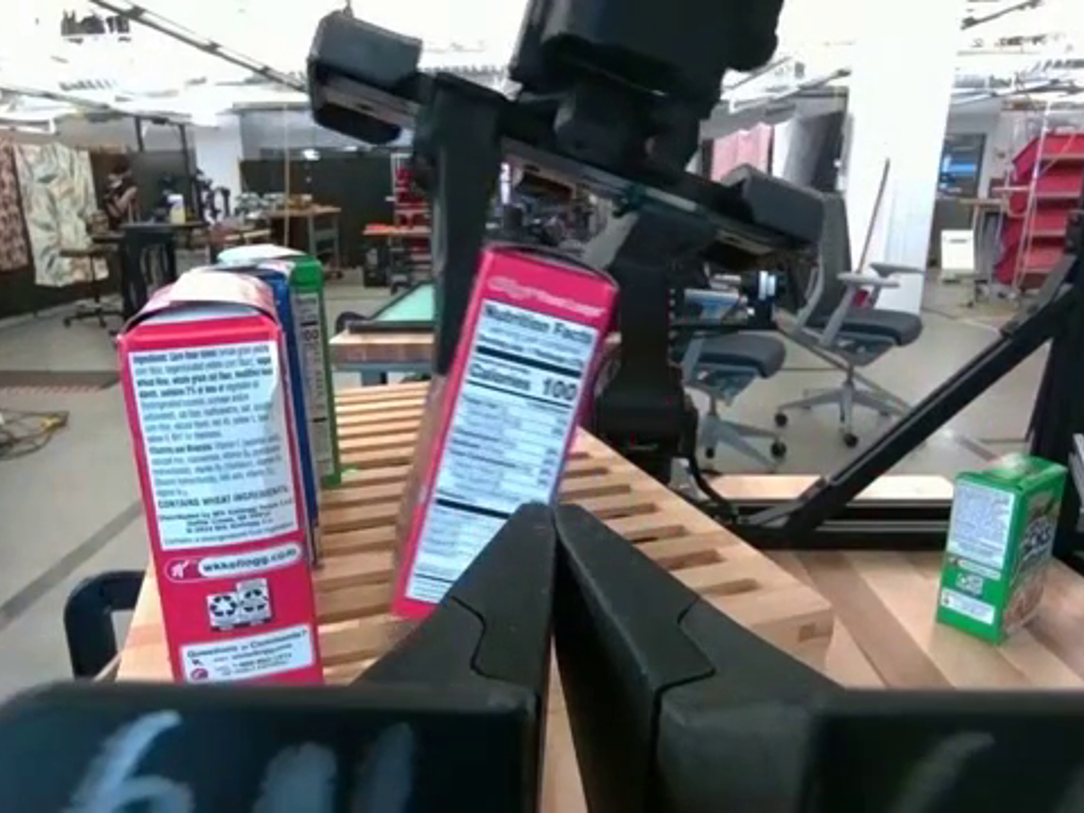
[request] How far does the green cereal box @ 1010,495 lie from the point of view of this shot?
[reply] 0.490 m
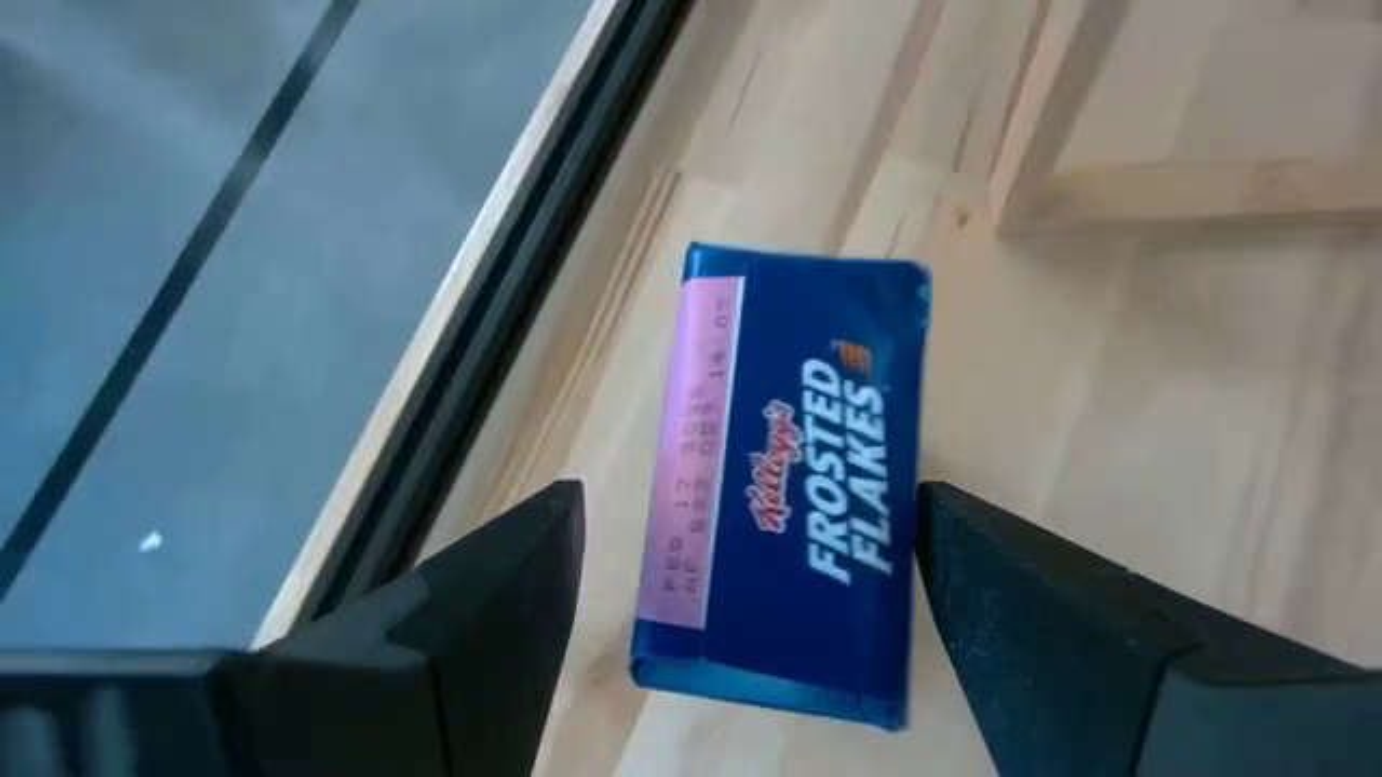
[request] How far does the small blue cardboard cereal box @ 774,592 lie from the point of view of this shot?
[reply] 0.100 m
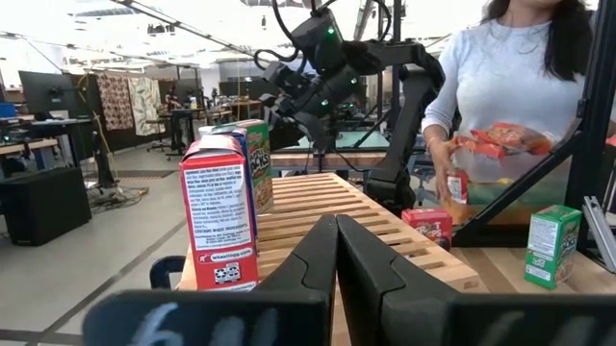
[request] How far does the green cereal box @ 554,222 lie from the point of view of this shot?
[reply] 0.476 m
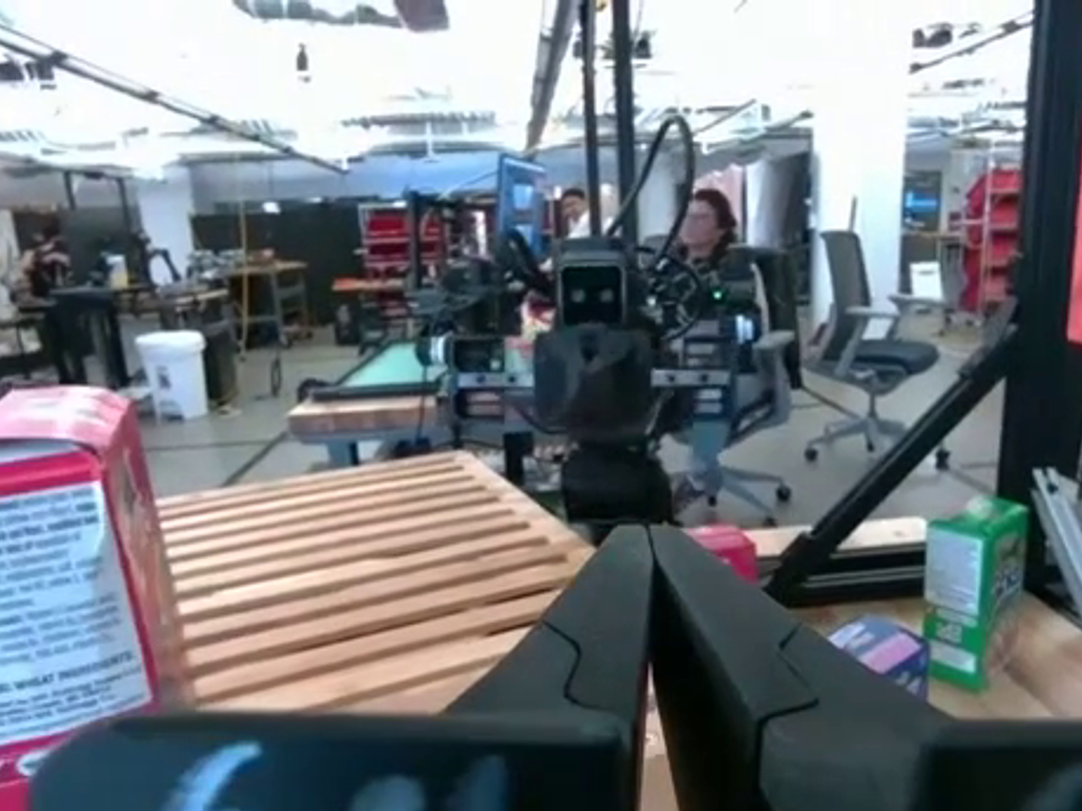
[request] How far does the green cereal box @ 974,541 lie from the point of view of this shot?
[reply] 0.512 m
